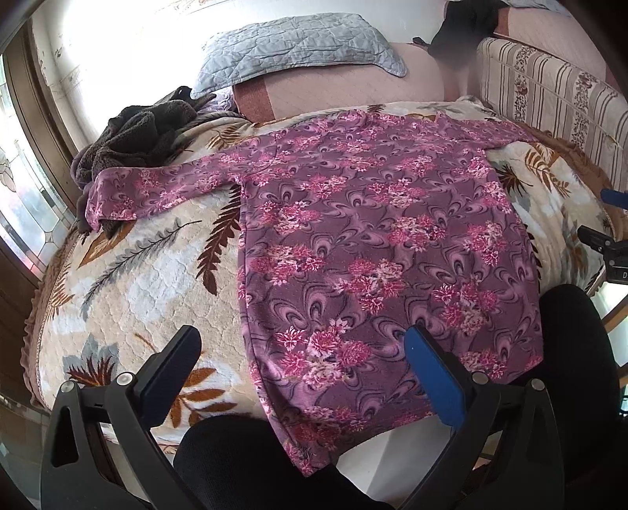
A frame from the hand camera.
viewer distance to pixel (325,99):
592 mm
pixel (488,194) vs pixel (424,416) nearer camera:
pixel (424,416)
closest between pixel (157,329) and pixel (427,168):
pixel (157,329)
